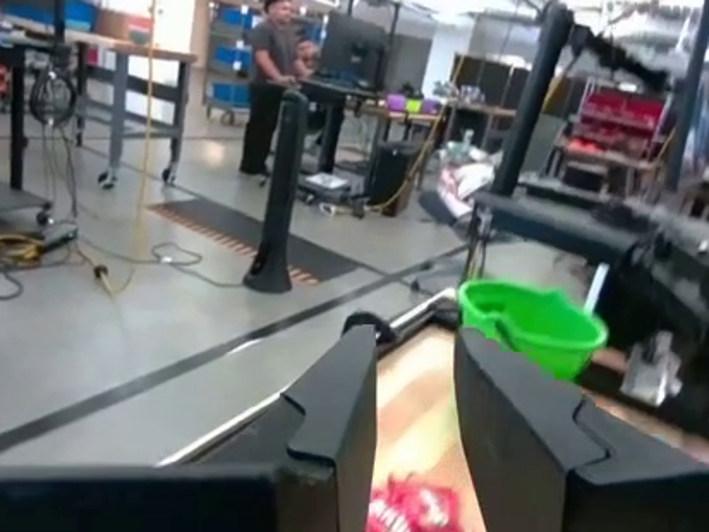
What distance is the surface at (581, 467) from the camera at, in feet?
Approximately 0.2 feet.

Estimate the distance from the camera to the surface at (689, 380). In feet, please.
Approximately 2.3 feet.

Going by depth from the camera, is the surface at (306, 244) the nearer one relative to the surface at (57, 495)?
No.

